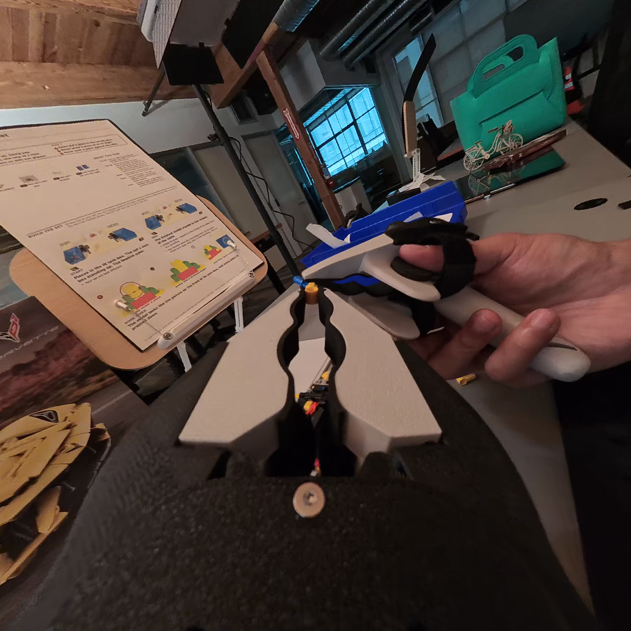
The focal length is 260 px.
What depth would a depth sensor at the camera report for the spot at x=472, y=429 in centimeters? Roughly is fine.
Approx. 7 cm
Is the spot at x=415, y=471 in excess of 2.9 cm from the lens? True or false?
True
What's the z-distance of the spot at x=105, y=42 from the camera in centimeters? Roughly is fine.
Approx. 304 cm
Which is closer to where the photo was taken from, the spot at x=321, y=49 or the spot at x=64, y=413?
The spot at x=64, y=413
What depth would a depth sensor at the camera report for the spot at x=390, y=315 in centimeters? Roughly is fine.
Approx. 18 cm
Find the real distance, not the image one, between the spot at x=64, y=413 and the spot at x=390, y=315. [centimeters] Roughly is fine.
Approx. 38 cm
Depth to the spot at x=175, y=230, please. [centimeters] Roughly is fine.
Approx. 50 cm
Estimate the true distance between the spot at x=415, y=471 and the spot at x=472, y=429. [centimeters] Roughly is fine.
Approx. 2 cm
